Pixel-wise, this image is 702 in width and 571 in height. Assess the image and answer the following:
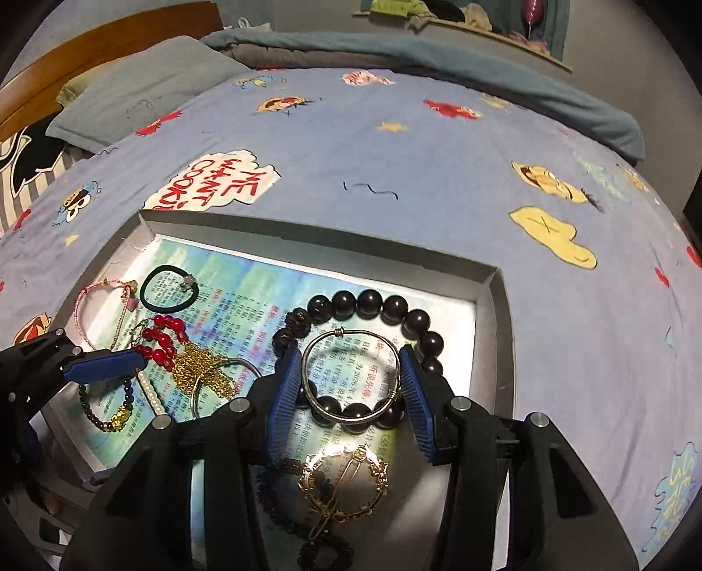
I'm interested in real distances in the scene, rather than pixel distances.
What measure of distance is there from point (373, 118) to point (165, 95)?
62.3 centimetres

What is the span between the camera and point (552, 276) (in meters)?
0.17

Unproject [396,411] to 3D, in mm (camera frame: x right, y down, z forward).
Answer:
(23, 57, 115)

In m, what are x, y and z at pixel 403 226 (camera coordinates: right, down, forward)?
(0.043, -0.047, 0.201)

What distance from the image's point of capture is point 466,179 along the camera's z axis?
0.819 feet

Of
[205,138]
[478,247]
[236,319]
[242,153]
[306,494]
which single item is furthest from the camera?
[205,138]

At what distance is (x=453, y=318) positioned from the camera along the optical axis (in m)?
0.15

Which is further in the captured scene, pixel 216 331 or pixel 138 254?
pixel 138 254

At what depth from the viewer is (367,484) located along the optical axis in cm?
9.9

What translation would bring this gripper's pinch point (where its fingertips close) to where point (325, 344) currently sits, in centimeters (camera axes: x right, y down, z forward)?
(-1.3, -0.6, 1.3)

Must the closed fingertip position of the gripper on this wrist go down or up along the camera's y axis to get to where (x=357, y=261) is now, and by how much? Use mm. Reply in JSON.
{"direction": "up", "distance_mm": 52}

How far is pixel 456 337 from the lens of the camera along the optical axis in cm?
14.1

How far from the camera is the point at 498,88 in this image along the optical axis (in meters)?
0.59

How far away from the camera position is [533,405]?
0.11 metres

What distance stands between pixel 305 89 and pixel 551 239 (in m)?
0.58

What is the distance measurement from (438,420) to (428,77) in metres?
0.97

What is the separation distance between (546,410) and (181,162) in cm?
46.1

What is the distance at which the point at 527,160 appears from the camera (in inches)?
11.90

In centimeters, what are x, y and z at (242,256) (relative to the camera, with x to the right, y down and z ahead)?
(-7.6, -2.3, 18.4)

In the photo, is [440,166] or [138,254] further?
[440,166]

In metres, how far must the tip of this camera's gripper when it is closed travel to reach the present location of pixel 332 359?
0.01

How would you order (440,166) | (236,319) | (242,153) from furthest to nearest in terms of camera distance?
(242,153), (440,166), (236,319)

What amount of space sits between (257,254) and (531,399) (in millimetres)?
197

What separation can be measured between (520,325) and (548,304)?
0.04m

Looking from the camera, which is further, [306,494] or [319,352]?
[319,352]

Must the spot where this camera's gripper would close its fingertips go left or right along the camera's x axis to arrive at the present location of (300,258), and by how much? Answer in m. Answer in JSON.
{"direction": "left", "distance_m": 0.031}

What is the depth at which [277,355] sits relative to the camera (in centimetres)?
13.8
